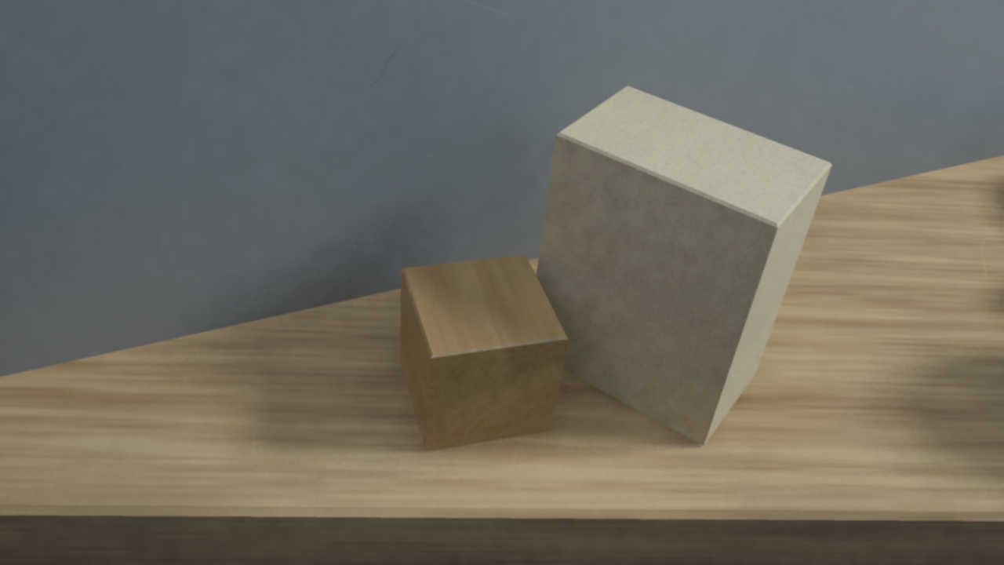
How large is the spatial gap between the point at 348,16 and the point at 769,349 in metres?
0.186

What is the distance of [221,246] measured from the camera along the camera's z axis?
0.292 meters

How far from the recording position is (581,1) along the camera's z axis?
29.4 cm

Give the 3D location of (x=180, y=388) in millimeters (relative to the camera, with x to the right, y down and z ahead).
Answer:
(-102, 34, 289)

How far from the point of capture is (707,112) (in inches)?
13.76

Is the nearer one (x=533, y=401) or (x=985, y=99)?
(x=533, y=401)

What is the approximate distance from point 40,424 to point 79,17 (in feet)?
0.400

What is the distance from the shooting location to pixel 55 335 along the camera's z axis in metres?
0.286

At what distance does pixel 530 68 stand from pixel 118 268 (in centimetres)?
14.6

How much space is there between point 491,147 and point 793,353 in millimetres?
131

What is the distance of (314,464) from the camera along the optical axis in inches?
10.63

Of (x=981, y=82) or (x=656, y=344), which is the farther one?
(x=981, y=82)

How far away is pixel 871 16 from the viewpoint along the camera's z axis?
1.168 ft

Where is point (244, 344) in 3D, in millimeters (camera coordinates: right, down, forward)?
(-87, 21, 307)

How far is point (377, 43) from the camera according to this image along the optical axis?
10.71 inches

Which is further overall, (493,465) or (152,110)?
(493,465)

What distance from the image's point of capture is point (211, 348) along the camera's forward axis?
0.998 feet
